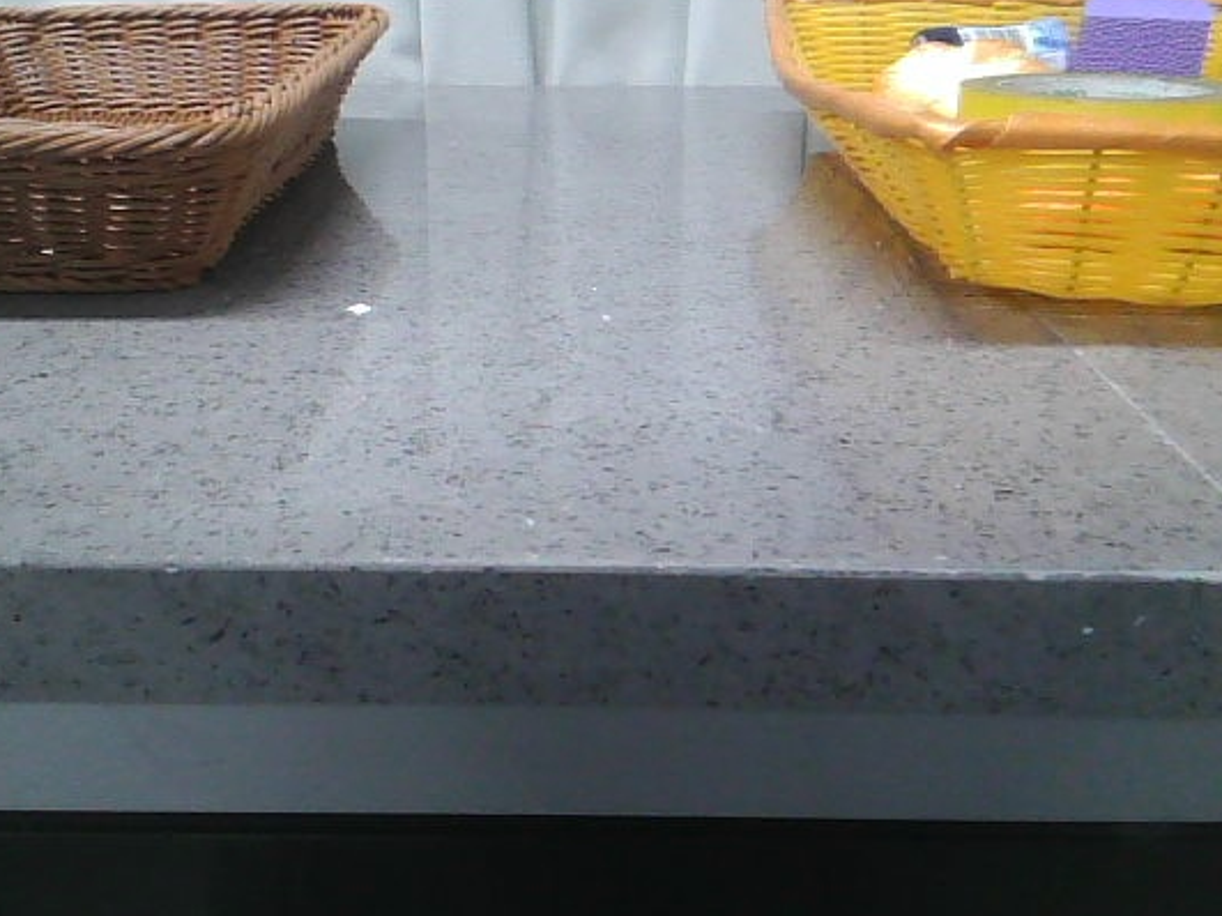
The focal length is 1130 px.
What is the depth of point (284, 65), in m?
0.662
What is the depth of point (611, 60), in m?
0.835
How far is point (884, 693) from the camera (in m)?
0.262
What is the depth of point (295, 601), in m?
0.255
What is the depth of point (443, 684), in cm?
26.3
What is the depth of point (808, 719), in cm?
29.1
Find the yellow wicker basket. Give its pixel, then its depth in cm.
(1177, 210), 34.4 cm
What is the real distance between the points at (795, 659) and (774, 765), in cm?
5.2
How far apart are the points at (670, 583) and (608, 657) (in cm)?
2.4
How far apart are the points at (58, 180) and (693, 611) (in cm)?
25.1
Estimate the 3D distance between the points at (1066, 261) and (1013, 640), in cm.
15.8
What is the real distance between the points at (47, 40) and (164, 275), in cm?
34.1
